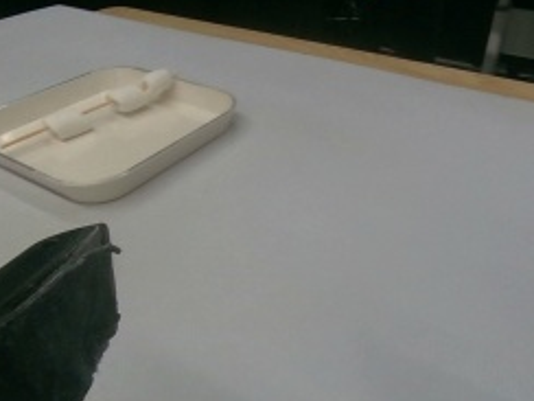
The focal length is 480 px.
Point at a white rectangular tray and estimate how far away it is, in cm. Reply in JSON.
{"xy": [165, 163], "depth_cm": 30.5}
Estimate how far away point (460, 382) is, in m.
0.189
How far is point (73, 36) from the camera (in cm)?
53.8
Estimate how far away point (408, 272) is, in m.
0.237
